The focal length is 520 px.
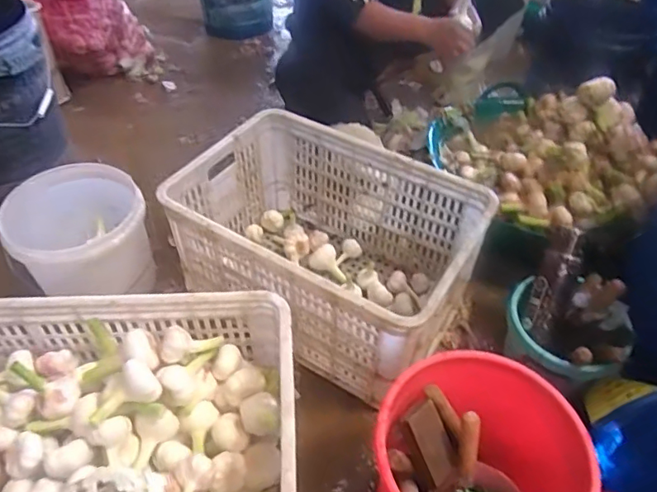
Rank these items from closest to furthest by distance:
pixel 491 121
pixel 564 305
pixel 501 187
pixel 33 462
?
pixel 33 462
pixel 564 305
pixel 501 187
pixel 491 121

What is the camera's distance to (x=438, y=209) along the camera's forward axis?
103.4 centimetres

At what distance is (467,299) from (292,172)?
486 millimetres

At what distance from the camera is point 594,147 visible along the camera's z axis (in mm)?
1124

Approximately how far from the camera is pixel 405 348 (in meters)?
0.84

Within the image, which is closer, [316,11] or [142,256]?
[142,256]

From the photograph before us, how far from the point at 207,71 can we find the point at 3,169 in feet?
2.56

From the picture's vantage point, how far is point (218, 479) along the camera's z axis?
2.366ft

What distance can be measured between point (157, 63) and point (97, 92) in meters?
0.23

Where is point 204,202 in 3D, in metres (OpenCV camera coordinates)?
(-0.258, -0.090, 1.082)

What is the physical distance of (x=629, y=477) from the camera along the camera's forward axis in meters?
0.80

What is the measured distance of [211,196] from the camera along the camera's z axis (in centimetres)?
109.1

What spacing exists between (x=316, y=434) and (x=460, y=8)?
100.7cm

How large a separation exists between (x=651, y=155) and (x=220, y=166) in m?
0.94

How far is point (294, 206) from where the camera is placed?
126.8 centimetres

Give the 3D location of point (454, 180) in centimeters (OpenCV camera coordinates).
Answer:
(23.8, -12.4, 98.6)

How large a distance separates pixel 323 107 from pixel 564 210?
0.74 meters

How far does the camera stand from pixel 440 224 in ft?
3.45

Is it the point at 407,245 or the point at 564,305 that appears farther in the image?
the point at 407,245

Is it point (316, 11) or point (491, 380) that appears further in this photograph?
point (316, 11)

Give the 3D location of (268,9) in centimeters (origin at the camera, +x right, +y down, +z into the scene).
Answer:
(-22.4, -89.0, 195.6)

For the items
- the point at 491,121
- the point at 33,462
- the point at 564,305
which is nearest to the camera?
the point at 33,462

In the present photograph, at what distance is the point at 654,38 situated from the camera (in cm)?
130.1
